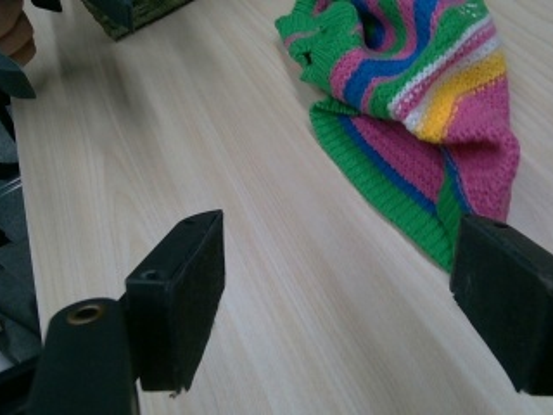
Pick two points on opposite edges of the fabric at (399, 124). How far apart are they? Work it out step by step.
True size ≈ 10.1 cm
Edges: (327, 151), (507, 86)
Size in pixels = sqrt((507 - 327)^2 + (151 - 86)^2) = 191 px
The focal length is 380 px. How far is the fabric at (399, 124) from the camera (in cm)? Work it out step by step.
Distance from the camera = focal length * true size / size in pixels = 380 * 10.1 / 191 = 20.1 cm
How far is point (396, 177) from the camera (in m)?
0.209
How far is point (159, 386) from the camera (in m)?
0.069
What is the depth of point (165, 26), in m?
0.334
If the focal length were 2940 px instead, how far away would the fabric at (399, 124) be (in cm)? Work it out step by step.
Distance from the camera = focal length * true size / size in pixels = 2940 * 10.1 / 191 = 155.5 cm
